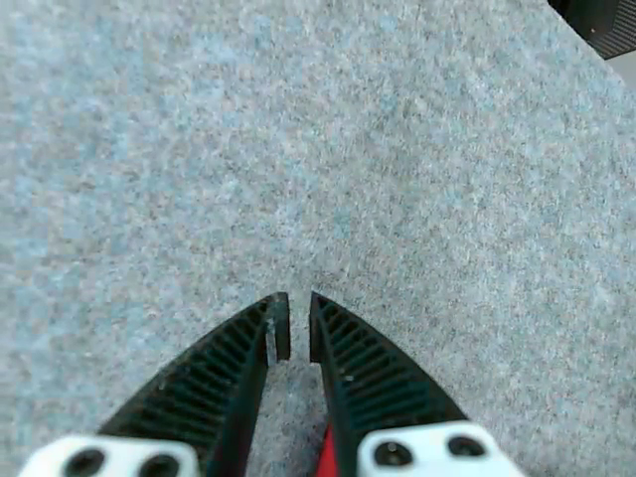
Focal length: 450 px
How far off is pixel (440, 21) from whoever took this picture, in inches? 7.4 inches
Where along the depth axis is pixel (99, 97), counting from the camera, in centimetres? 13.7 centimetres
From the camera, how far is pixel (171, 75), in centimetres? 14.5 centimetres
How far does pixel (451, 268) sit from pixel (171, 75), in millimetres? 131 millimetres
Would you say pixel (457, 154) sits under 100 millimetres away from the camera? No
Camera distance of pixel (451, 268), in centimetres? 19.0 centimetres
